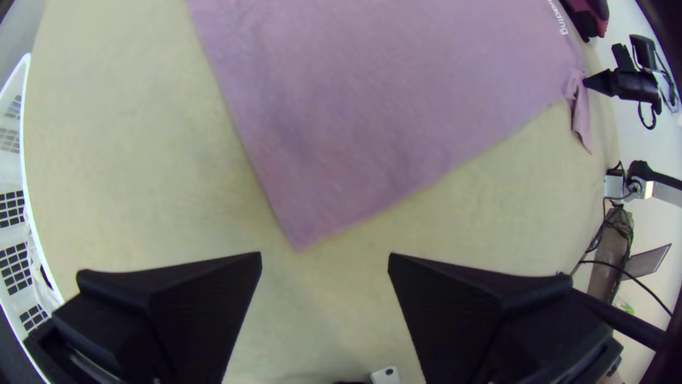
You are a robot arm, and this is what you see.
| direct distance the surface at [370, 110]–the surface at [395, 207] | 70 millimetres. |
| the surface at [370, 110] depth (from camera) | 160 millimetres. |
| distance the surface at [359, 145] to the surface at [514, 101] | 187 millimetres. |
| range to the surface at [395, 207] | 171 millimetres. |
| farther one between the surface at [185, 92] and the surface at [514, 101] | The surface at [514, 101]. |
| estimated depth of the surface at [131, 139] | 134 millimetres. |
